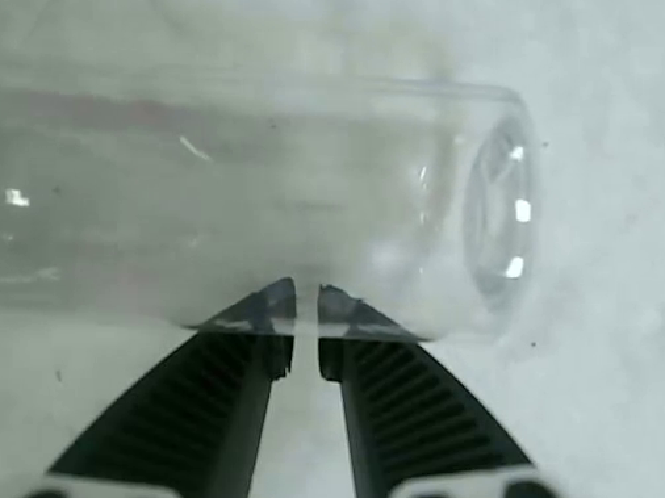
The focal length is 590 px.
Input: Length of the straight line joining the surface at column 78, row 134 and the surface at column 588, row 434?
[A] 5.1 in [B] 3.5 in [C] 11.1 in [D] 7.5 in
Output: A
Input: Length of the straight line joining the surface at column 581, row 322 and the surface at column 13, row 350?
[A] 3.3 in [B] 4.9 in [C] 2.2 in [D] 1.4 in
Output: B
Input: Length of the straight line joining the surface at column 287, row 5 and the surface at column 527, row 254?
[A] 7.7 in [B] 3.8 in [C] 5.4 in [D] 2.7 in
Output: D
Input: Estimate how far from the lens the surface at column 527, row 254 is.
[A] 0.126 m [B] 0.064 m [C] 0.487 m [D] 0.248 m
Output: A
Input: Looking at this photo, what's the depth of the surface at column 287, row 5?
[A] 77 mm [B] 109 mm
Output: B
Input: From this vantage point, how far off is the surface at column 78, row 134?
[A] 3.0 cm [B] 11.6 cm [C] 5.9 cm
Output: B
